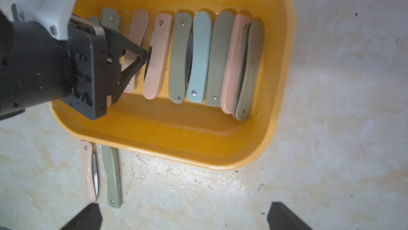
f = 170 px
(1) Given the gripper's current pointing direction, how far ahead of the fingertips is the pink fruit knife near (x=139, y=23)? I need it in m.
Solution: 0.171 m
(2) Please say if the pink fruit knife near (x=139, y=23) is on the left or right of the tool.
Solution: Left
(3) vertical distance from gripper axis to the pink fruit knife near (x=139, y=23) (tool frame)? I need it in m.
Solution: Up by 0.075 m
